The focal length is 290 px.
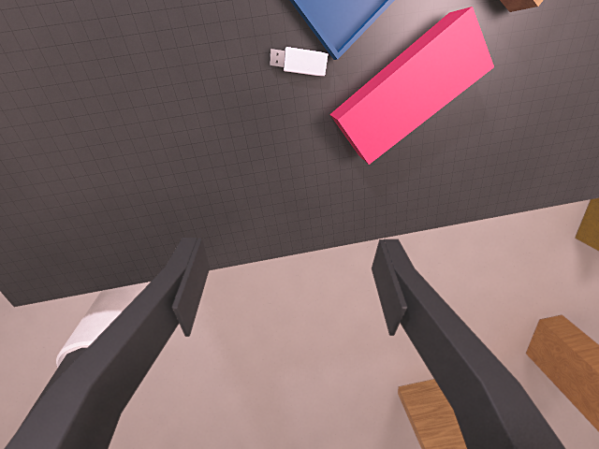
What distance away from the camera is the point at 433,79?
0.237 meters

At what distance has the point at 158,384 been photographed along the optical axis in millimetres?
1416

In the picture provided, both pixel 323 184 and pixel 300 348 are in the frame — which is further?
pixel 300 348

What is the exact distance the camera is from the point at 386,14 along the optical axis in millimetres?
236

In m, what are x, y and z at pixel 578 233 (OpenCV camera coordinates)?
(1.234, 0.039, 1.278)

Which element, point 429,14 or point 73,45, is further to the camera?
point 429,14

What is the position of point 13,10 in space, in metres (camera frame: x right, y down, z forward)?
(-0.203, -0.152, 0.206)

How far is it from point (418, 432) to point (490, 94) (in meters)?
1.751

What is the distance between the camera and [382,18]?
23.7 cm

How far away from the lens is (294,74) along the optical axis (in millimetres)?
249

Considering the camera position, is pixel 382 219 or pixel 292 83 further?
pixel 382 219

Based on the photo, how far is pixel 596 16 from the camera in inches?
10.16

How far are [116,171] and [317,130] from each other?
19.1 centimetres

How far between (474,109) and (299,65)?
0.588 feet

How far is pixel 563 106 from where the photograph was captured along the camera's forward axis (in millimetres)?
295

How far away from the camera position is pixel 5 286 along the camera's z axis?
0.311 meters

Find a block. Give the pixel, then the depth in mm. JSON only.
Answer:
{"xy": [415, 85], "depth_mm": 238}

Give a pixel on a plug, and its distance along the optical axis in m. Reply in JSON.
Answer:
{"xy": [299, 61], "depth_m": 0.237}

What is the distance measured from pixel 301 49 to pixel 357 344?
1.472m
